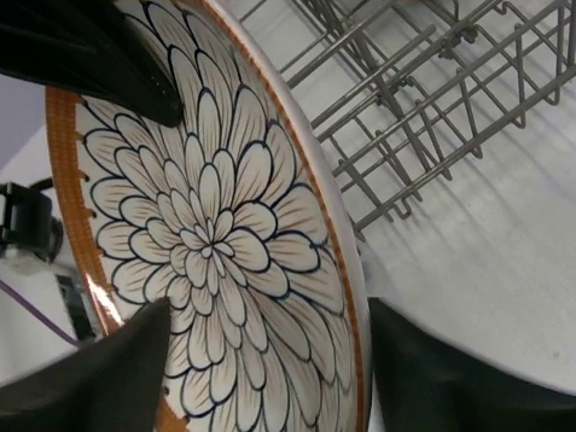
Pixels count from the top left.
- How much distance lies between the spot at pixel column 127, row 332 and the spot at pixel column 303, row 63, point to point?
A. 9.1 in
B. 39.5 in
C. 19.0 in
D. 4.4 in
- C
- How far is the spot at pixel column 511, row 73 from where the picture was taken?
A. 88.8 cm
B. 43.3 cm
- B
